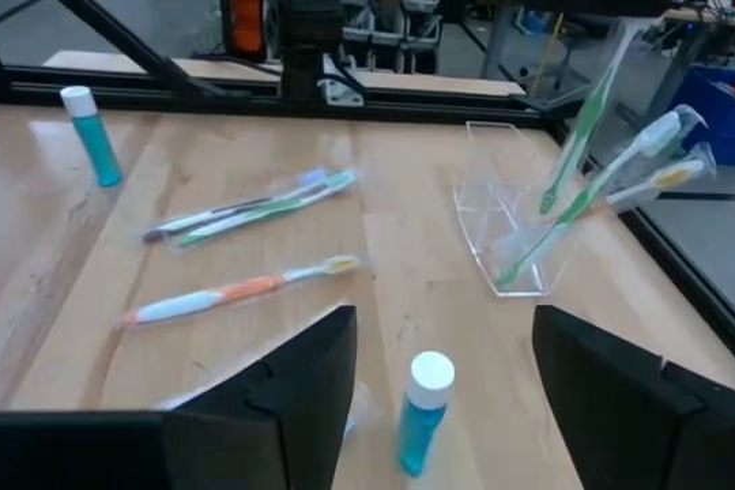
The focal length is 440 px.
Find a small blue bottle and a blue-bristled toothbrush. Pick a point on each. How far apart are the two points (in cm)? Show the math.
Small blue bottle: pixel (78, 100), depth ≈ 38.2 cm
Blue-bristled toothbrush: pixel (655, 136), depth ≈ 28.7 cm
Offset in the image plane ≈ 45.4 cm
Depth offset = 38.2 − 28.7 = 9.5 cm
Total distance = √(offset in the image plane² + depth offset²) = √(45.4² + 9.5²) = 46.4 cm
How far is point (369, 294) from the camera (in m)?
0.37
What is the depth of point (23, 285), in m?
0.33
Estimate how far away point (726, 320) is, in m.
0.38
